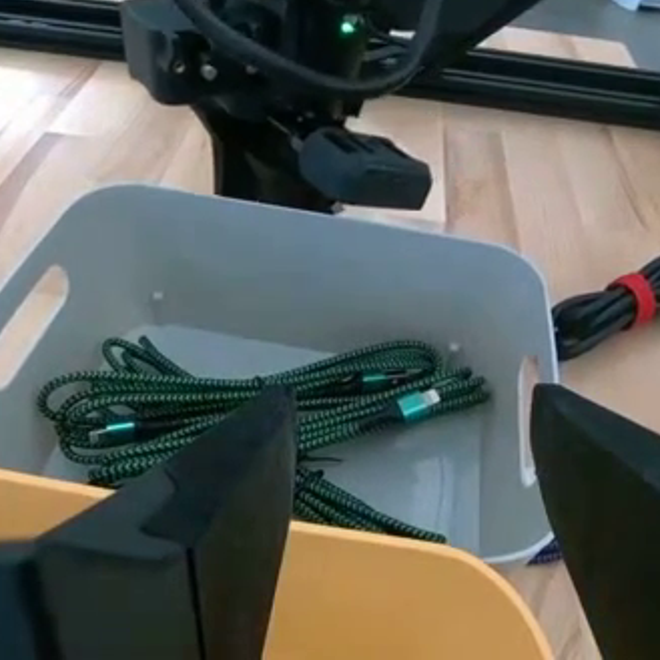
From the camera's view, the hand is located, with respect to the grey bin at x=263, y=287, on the right.
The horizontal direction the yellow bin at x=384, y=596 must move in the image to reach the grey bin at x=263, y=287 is left.
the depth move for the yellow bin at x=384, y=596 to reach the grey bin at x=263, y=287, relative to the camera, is farther
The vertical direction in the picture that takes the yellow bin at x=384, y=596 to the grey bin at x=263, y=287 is up.
